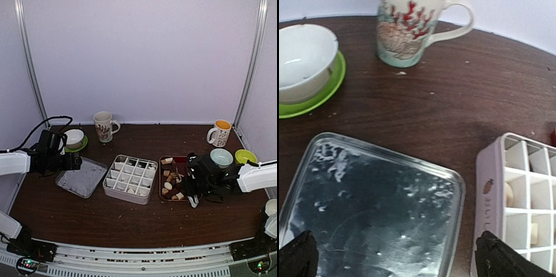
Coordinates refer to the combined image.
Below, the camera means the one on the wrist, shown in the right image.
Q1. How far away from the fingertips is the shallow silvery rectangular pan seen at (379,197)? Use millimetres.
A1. 115 mm

